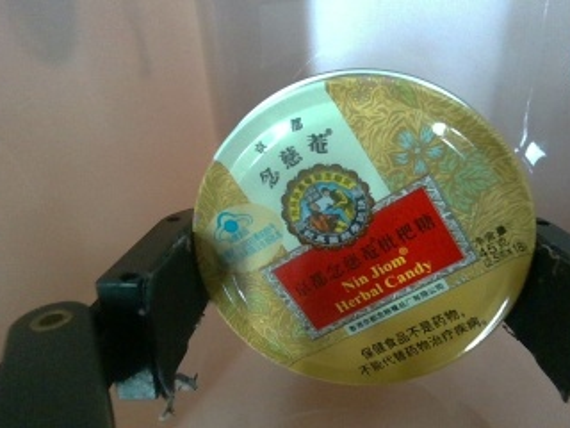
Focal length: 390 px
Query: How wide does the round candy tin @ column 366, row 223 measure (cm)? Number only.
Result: 6.7
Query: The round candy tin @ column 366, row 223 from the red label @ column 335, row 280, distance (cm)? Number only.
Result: 1.4
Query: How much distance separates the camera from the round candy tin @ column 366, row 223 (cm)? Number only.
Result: 7.7
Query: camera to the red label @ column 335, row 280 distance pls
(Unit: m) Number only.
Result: 0.081
